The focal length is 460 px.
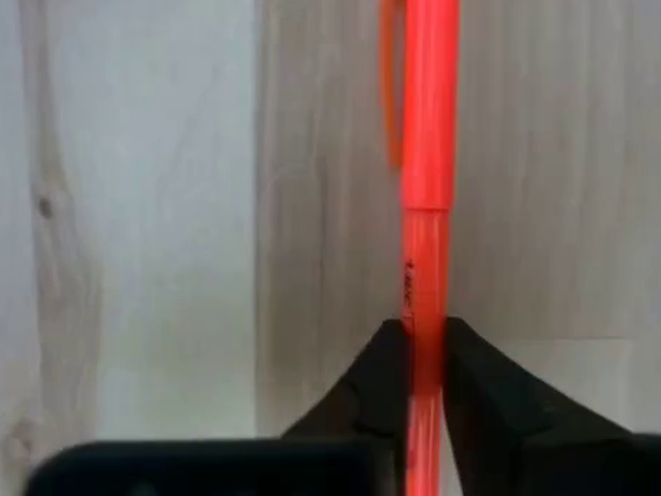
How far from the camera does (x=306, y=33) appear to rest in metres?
0.09

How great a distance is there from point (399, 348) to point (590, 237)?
0.152 ft

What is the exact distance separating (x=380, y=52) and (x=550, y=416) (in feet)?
0.22

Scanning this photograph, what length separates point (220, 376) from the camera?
95 mm

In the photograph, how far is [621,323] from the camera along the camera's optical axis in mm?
93

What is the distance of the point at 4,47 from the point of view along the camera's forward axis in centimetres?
8.7

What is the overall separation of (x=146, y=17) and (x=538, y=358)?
101 millimetres

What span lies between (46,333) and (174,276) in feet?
0.09

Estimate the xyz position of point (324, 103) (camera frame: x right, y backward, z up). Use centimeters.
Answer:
(-0.1, -8.6, 2.6)

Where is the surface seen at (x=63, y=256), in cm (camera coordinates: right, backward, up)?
(-5.0, -9.2, -0.2)

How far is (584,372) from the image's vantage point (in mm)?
95

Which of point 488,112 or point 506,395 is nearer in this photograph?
point 506,395

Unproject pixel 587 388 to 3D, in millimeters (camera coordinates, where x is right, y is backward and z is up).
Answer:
(56, -95, -31)

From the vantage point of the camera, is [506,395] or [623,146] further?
[623,146]

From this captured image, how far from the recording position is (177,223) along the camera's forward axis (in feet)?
0.30

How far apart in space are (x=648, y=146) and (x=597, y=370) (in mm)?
48

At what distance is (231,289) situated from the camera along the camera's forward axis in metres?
0.09

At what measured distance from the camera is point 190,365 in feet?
0.31

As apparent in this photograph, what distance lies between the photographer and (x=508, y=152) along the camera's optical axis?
8.9 cm

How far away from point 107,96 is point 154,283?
35mm
